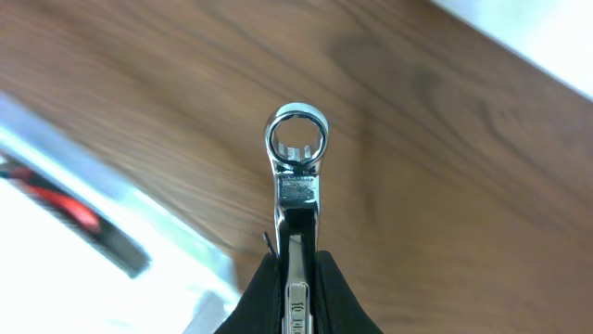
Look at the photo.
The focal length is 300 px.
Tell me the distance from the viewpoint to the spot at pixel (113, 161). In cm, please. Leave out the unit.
26.0
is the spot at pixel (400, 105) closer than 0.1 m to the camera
No
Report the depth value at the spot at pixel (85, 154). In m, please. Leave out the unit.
0.256
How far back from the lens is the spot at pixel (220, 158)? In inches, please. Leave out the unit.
10.9
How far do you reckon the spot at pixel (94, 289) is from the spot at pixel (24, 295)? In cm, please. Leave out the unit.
5.2
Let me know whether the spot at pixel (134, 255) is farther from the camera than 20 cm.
Yes
